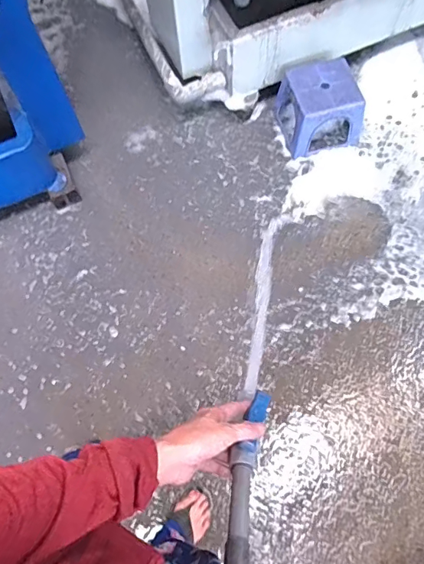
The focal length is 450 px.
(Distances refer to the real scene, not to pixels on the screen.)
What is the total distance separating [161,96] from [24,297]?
987mm

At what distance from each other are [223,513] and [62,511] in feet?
3.306

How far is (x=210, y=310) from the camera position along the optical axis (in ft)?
4.814

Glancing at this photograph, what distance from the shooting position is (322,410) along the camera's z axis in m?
1.344

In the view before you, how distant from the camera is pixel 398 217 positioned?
1576 millimetres

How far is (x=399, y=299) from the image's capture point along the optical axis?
4.804ft

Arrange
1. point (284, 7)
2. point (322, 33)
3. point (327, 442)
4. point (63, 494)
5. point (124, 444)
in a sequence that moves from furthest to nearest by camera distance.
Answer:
point (322, 33), point (284, 7), point (327, 442), point (124, 444), point (63, 494)

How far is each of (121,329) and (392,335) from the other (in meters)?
0.872

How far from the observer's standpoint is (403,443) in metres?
1.294

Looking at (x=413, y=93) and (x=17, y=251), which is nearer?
(x=17, y=251)

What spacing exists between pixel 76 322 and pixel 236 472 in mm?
1093

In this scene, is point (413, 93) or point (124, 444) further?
point (413, 93)

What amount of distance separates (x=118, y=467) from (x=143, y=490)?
0.034m

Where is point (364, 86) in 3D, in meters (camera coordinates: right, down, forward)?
(0.630, -0.807, 1.840)

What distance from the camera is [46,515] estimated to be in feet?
1.127

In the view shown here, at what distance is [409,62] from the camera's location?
6.126 feet

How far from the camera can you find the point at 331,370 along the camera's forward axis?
54.65 inches

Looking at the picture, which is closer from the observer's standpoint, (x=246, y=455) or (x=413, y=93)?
(x=246, y=455)

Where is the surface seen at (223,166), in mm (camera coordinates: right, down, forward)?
(45, -444, 1707)

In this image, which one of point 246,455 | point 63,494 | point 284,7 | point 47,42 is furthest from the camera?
point 47,42

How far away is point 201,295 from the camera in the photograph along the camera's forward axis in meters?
1.491

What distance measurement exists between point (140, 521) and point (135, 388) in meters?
0.373

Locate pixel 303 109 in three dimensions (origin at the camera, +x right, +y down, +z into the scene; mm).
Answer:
(316, -597, 1541)
